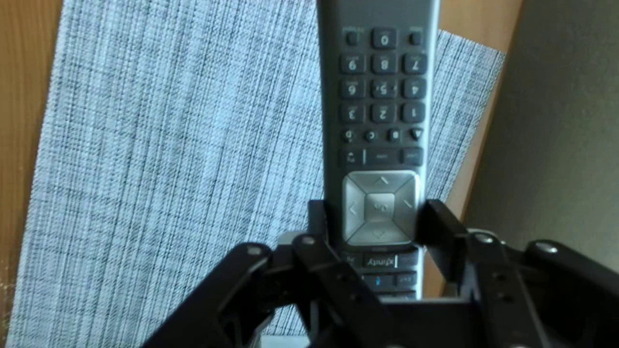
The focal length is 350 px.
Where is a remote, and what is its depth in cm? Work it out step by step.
Pixel: (377, 33)
Edges: (324, 149), (427, 149)
Size in pixels = 427 - 324 = 103 px
Real size ~ 4.5 cm
Distance from the camera = focal length * real size / size in pixels = 350 * 4.5 / 103 = 15.3 cm
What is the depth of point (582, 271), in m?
0.105
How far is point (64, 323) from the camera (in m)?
0.312
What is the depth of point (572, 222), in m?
0.329
